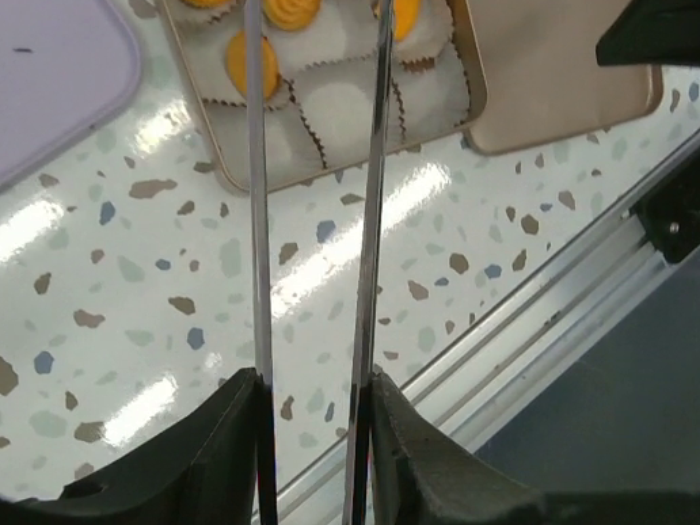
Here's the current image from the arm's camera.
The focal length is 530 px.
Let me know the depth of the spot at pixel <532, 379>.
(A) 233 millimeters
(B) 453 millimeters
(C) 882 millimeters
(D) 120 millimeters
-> B
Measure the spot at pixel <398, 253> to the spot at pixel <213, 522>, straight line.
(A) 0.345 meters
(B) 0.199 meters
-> A
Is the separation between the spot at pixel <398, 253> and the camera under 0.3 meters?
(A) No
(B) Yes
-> A
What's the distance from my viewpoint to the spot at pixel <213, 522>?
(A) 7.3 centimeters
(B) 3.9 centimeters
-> A
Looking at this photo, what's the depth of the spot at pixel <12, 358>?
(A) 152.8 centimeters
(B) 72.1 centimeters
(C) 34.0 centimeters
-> C
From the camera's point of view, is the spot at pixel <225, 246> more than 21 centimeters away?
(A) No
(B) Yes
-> B
